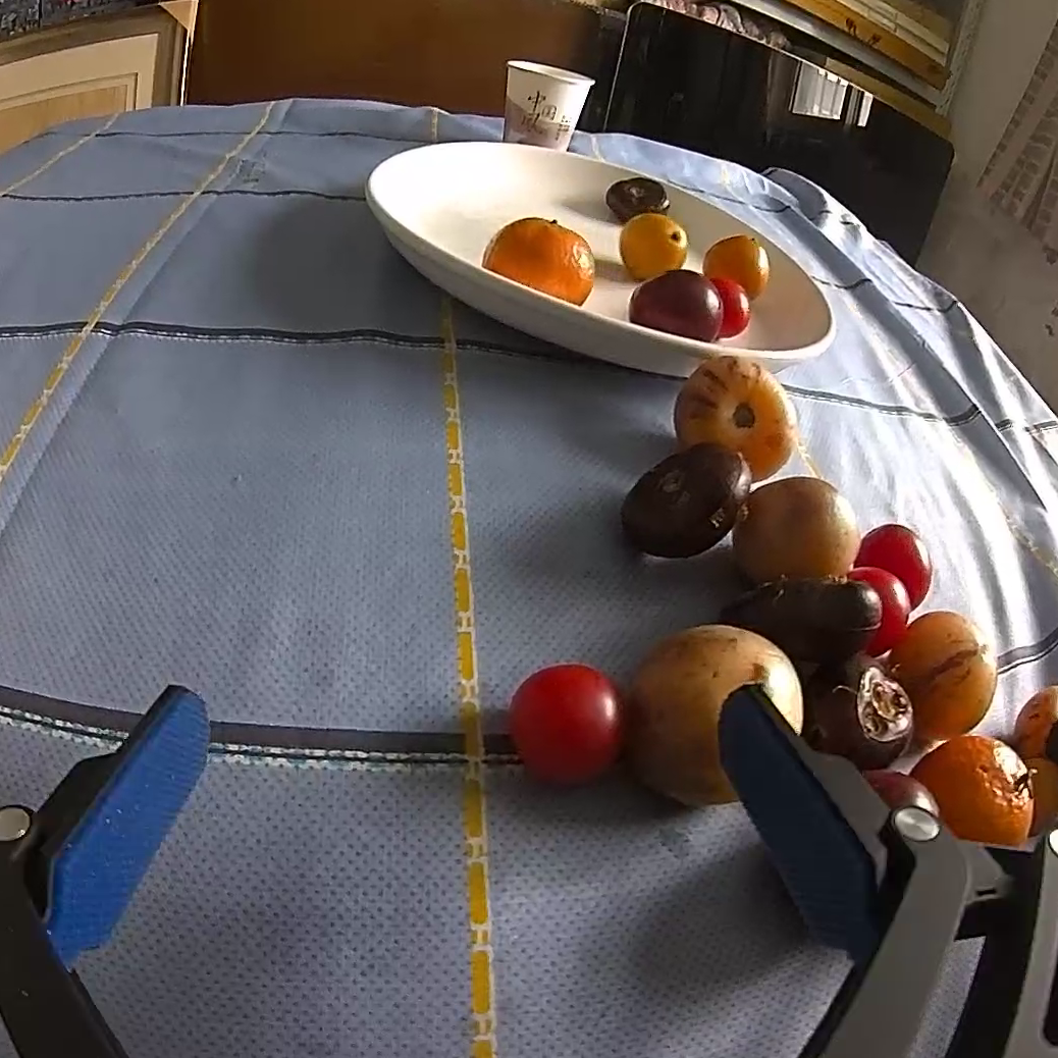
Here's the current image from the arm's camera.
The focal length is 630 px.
Input: If two balls were rolled at equal speed straight from the camera, one to the orange seen at <541, 254> and one to the red tomato seen at <564, 709>, which object would be hit first, the red tomato seen at <564, 709> or the orange seen at <541, 254>?
(A) the orange (B) the red tomato
Output: B
Input: If rows were numbered upward starting from the bottom edge, which of the dark fruit seen at <683, 507> or the orange seen at <541, 254> would be in a lower-numbered row?
(A) the dark fruit (B) the orange
Output: A
